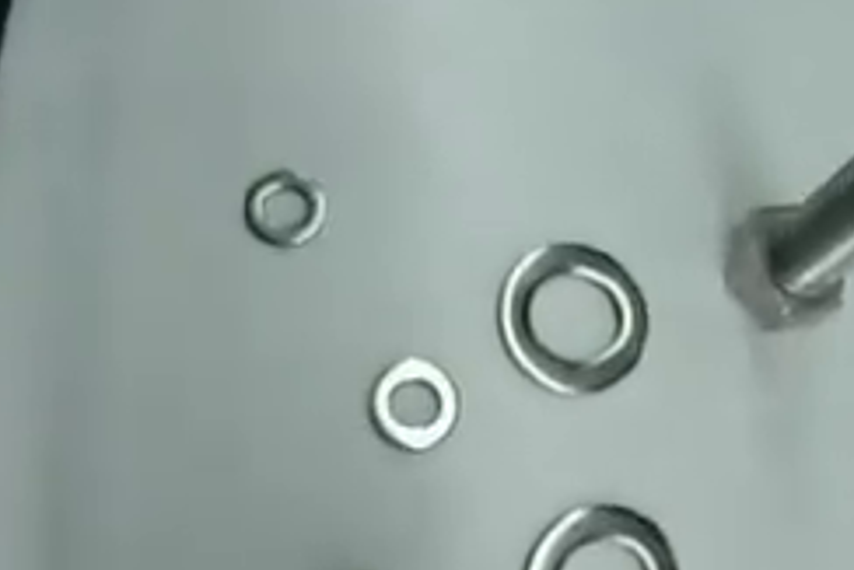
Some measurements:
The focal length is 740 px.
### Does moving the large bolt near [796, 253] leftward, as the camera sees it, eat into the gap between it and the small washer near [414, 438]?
Yes.

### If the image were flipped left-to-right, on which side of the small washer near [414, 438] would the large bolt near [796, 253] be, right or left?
Left.

